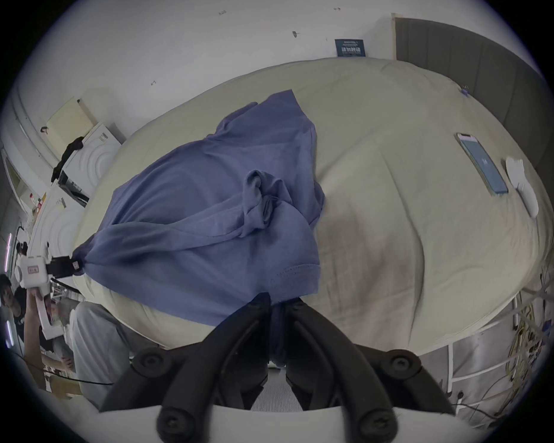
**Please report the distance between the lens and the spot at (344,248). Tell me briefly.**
15.1 centimetres or so.

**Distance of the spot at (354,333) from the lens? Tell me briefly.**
Roughly 11.4 centimetres from the viewpoint.

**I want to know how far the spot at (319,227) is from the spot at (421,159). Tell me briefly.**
Around 18.6 centimetres, point to point.

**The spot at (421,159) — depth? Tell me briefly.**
Close to 17.0 centimetres.

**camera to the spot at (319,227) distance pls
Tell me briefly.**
Around 16.8 centimetres.

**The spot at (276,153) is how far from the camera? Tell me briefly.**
Its depth is about 22.9 centimetres.

